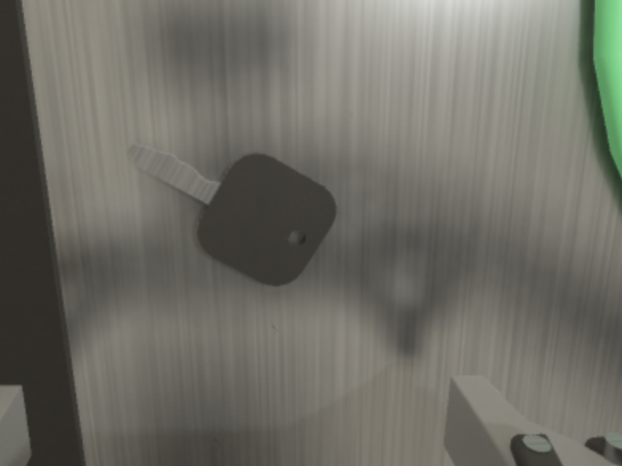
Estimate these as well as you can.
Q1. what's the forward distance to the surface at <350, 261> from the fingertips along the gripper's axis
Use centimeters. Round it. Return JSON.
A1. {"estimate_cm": 2}

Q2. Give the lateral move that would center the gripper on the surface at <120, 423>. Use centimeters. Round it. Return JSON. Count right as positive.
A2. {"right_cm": -3}

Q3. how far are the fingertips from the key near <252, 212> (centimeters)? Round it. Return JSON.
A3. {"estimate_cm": 5}

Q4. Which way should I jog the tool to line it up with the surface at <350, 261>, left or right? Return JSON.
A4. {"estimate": "right"}

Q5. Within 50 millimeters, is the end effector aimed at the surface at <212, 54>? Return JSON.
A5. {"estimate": false}

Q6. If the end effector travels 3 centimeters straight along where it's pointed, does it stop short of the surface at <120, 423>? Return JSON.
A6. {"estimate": false}

